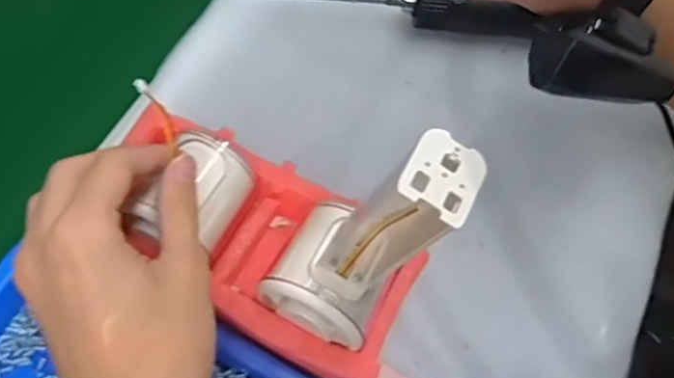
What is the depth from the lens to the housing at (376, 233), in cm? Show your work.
Edges: (453, 138), (297, 326)
Real size parallel to the image plane ≈ 10.5 cm
Size in the image = √((453 − 297)² + (326 − 138)²) = 244 px
Focal length ≈ 620 px
Depth = focal length × real size / size in the image = 620 × 10.5 / 244 = 26.7 cm
